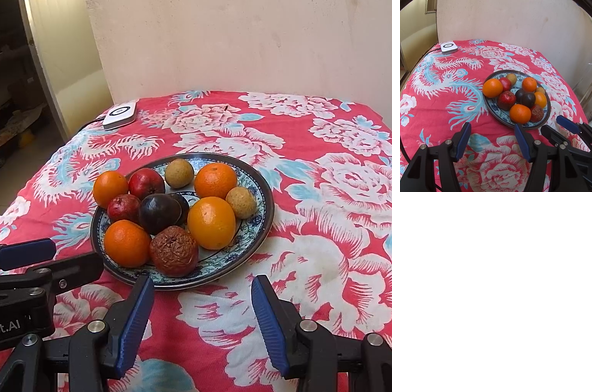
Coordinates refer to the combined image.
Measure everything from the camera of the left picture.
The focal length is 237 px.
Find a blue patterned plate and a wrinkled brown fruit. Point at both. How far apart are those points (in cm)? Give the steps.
Blue patterned plate: pixel (263, 200), depth ≈ 18.0 cm
Wrinkled brown fruit: pixel (173, 250), depth ≈ 13.5 cm
Offset across the image ≈ 7.1 cm
Depth offset = 18.0 - 13.5 = 4.5 cm
Total distance = √(offset across the image² + depth offset²) = √(7.1² + 4.5²) = 8.4 cm
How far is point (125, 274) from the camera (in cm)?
14.8
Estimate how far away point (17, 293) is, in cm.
7.2
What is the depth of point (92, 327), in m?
0.07
